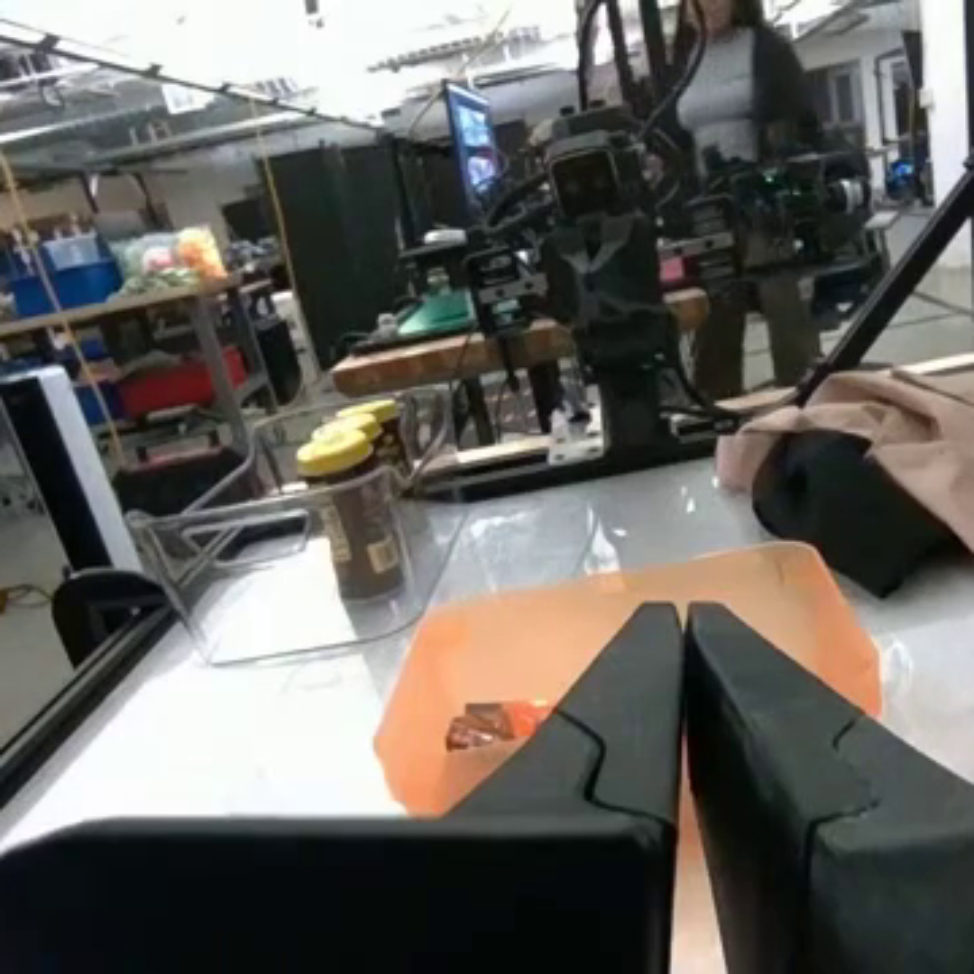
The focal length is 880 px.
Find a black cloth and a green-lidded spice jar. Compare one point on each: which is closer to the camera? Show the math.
Black cloth: at (831, 504), depth ≈ 51.8 cm
Green-lidded spice jar: at (339, 461), depth ≈ 57.4 cm
Depths: 51.8 < 57.4
Answer: black cloth
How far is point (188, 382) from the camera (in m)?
4.528
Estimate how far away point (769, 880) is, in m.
0.070
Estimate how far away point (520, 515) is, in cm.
71.0
